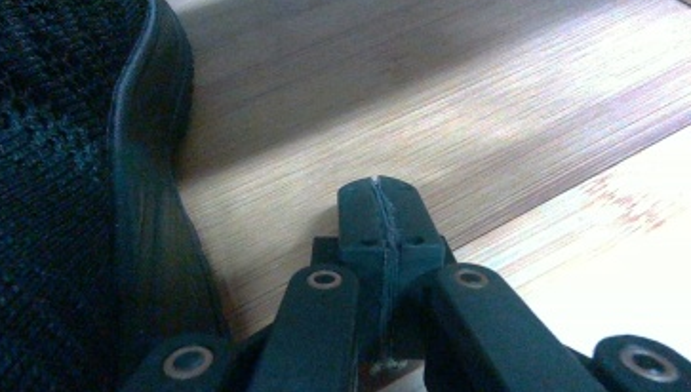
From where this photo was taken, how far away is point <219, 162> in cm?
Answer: Around 14 cm
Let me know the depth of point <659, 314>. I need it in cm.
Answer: Around 10 cm
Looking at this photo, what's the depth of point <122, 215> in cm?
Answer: Around 9 cm
